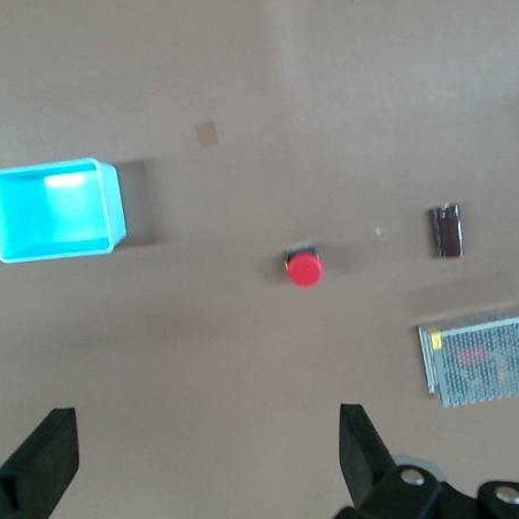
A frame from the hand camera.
Right now, the red button is thirty-five centimetres from the gripper tips.
